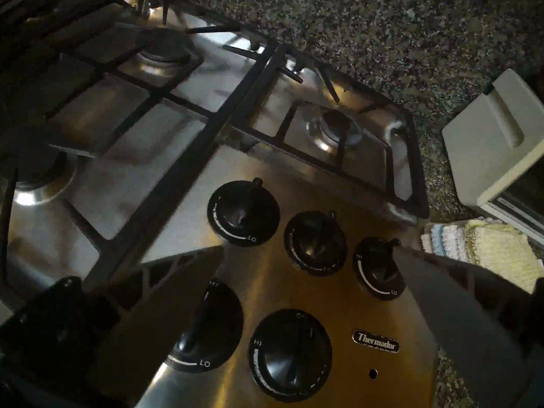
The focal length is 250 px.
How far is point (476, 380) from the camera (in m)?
0.056
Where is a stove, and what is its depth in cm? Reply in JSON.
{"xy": [164, 132], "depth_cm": 26.8}
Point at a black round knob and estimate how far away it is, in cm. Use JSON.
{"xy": [290, 346], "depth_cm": 18.0}
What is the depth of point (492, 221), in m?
0.282
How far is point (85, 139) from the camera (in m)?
0.197
